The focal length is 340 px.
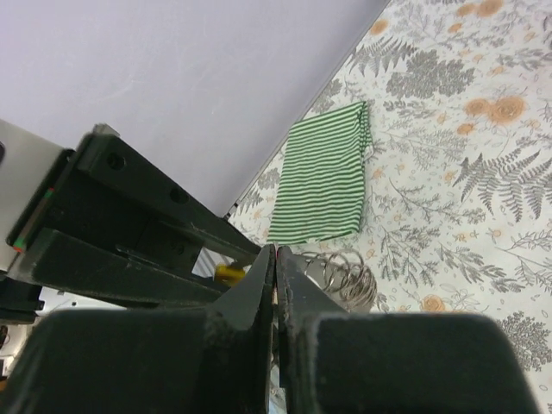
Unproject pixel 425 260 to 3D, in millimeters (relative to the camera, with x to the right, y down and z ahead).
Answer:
(203, 68, 466)

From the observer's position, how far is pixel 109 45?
0.57 meters

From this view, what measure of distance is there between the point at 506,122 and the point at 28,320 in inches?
27.80

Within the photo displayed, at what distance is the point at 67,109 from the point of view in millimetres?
579

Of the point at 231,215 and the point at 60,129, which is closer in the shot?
the point at 60,129

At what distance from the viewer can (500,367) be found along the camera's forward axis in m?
0.03

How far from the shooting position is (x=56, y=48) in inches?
20.99

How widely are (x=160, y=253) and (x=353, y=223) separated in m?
0.40

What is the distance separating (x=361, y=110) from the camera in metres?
0.63

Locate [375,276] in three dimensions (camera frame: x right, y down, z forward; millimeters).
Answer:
(144, 98, 504)

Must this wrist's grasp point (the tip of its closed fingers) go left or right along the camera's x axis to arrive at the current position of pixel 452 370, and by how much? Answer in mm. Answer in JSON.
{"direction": "right", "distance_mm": 17}

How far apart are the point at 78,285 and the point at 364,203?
486 millimetres

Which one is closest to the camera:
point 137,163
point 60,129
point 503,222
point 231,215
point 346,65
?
point 137,163

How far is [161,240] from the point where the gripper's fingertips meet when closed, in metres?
0.07

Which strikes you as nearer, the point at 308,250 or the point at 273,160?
the point at 308,250

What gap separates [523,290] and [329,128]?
42.0 centimetres

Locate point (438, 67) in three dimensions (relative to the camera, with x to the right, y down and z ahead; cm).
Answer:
(27.7, -24.9, 58.2)

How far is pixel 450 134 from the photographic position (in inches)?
20.37

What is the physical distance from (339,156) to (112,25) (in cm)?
44.6

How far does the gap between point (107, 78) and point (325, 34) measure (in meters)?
0.48

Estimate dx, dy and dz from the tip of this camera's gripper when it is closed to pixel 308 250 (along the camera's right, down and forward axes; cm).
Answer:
(5.3, 5.2, 45.1)

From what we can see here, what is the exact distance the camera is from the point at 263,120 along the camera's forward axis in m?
0.79

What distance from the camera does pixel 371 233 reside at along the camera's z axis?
536 mm

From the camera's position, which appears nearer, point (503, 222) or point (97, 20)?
point (503, 222)

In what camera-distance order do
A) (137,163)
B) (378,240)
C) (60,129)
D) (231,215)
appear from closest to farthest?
1. (137,163)
2. (378,240)
3. (60,129)
4. (231,215)

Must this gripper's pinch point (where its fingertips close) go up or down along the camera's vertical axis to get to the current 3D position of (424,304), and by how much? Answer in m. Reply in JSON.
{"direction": "down", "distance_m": 0.105}

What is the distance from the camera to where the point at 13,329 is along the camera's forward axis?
3.936 ft
